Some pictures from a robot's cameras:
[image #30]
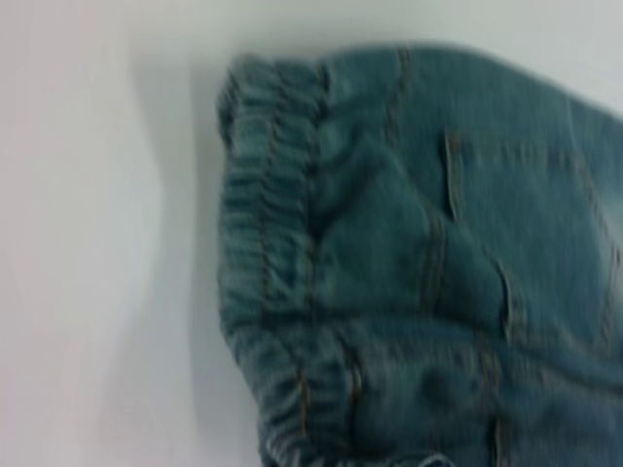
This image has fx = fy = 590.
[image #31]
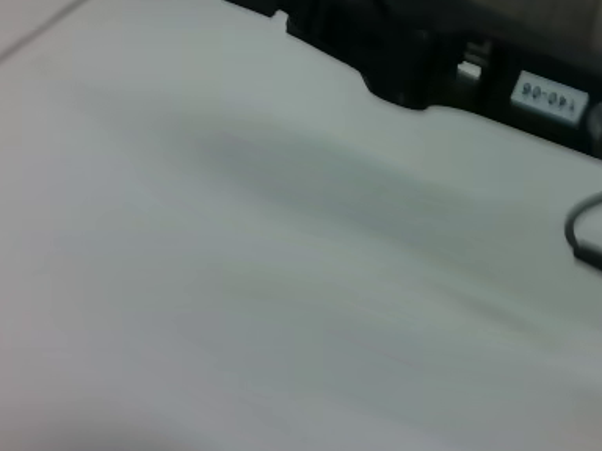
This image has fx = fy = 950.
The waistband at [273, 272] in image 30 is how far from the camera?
The camera sees the waistband at [273, 272] in image 30 at a depth of 0.24m.
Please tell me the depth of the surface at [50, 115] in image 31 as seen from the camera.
The camera is separated from the surface at [50, 115] in image 31 by 0.49m.
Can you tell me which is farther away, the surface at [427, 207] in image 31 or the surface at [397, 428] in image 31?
Of the surface at [427, 207] in image 31 and the surface at [397, 428] in image 31, the one farther from the camera is the surface at [427, 207] in image 31.
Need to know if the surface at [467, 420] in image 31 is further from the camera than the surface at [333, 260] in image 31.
Nope
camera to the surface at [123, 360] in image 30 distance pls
Relative to the camera, the surface at [123, 360] in image 30 sits at a depth of 0.21m.
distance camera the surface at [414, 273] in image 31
The depth of the surface at [414, 273] in image 31 is 0.45m.
